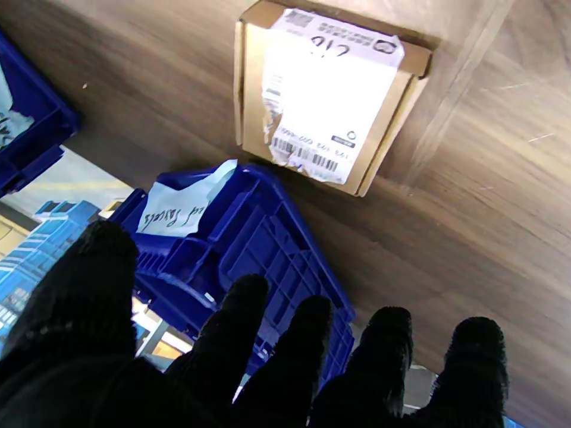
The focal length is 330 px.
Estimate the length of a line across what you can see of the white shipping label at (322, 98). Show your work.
Physical size: about 7.4 cm
Endpoints: (262, 82), (376, 113)
Size in the image = sqrt((376 - 262)^2 + (113 - 82)^2) = 118 px
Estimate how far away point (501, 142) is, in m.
0.207
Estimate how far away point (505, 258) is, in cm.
28.0
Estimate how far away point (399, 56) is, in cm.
17.6
